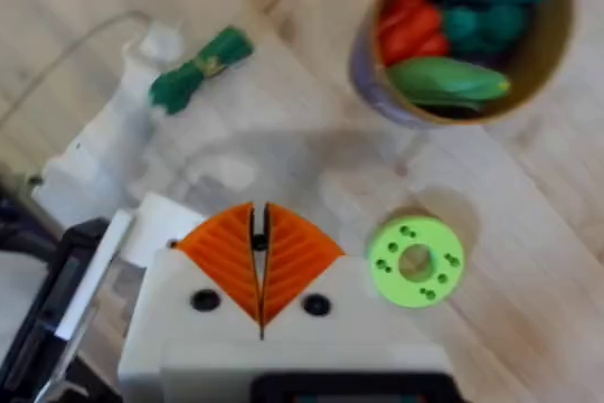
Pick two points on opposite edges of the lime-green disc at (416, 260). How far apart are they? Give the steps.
Actual size ≈ 8.8 cm
Opposite edges: (416, 216), (416, 307)
Size in the image = 307 − 216 = 91 px
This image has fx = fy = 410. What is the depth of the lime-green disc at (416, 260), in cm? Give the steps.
Depth = focal length × actual size ÷ size in the image = 410 × 8.8 ÷ 91 = 39.6 cm
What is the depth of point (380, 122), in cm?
39.0
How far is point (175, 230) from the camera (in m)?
0.23
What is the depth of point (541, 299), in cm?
41.2
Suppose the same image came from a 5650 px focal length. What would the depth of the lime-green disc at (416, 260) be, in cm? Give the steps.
Depth = focal length × actual size ÷ size in the image = 5650 × 8.8 ÷ 91 = 546.4 cm
